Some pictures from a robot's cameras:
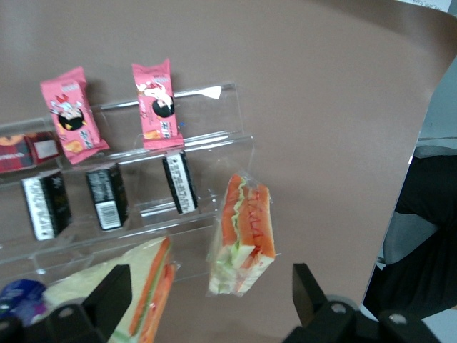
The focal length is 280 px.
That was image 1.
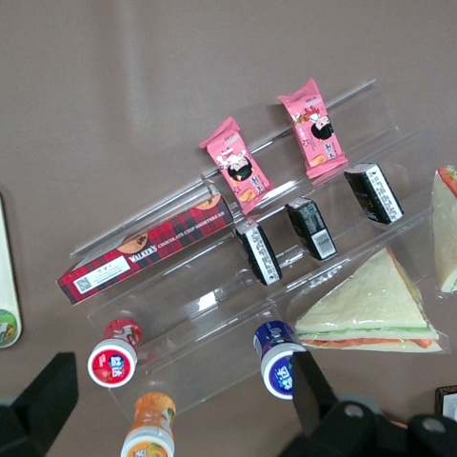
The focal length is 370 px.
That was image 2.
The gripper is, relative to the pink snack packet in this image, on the left.
